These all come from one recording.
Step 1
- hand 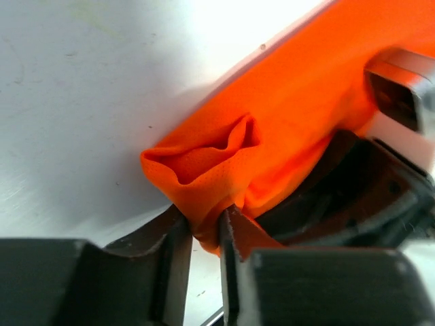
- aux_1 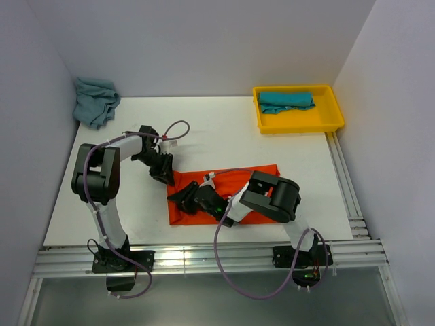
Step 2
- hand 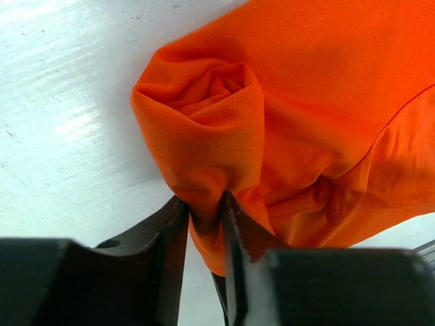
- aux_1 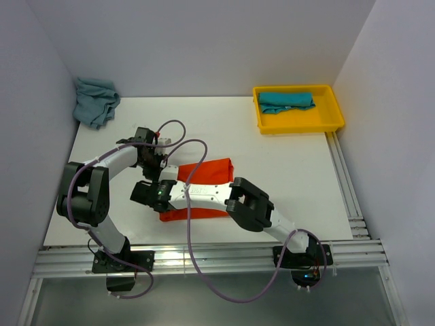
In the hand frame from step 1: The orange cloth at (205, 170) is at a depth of 120 mm.
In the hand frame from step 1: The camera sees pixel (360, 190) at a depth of 171 mm.
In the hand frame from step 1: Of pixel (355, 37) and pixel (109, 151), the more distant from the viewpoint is pixel (355, 37).
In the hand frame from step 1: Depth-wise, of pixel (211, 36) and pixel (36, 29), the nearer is pixel (36, 29).
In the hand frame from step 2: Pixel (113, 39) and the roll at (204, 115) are 50 mm apart.
